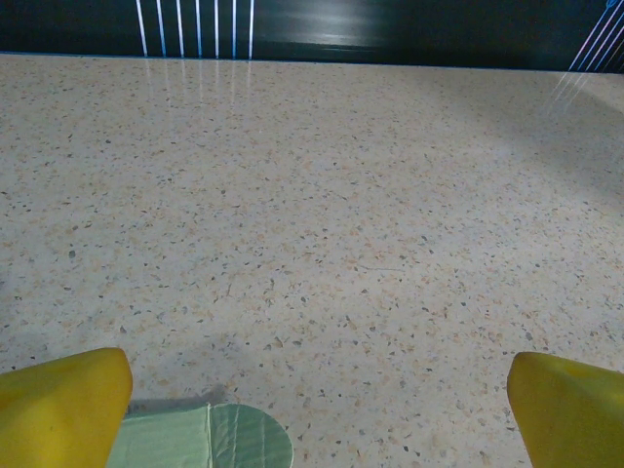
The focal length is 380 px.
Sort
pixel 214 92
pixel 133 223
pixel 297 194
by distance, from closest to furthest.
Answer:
1. pixel 133 223
2. pixel 297 194
3. pixel 214 92

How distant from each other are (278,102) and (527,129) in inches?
10.36

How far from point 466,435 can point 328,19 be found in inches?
16.80

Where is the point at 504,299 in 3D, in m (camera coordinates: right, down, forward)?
(0.117, 0.040, 0.229)

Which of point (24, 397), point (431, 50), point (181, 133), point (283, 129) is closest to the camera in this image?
point (24, 397)

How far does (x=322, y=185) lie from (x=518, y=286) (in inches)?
5.74

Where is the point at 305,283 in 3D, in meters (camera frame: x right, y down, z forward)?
(-0.004, 0.028, 0.214)

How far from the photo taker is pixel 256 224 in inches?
9.42

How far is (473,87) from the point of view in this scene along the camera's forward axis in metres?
0.45

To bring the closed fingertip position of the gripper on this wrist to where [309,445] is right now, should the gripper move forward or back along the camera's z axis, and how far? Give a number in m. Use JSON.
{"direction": "forward", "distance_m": 0.065}

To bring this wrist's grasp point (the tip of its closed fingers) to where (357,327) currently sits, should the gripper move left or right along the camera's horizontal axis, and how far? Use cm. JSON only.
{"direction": "right", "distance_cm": 2.3}

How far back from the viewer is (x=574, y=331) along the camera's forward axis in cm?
22.2

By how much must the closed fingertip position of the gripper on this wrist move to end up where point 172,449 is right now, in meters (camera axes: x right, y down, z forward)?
(-0.056, 0.051, 0.055)

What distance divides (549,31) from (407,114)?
332 millimetres

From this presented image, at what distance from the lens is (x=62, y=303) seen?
183 mm

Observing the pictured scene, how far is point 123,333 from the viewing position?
0.18m

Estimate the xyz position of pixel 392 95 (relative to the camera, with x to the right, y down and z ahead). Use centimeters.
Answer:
(8.5, -14.6, 40.0)

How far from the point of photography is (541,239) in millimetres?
275

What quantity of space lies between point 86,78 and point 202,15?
13.7 centimetres

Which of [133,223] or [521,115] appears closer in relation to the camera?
[133,223]

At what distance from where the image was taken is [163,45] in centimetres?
39.6

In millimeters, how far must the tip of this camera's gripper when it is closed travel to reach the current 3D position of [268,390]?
88

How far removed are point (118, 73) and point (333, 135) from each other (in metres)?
0.20

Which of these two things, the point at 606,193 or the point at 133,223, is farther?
the point at 606,193

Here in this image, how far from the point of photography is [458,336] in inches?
8.11

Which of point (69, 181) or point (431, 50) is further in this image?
point (431, 50)

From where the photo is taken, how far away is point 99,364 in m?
0.08
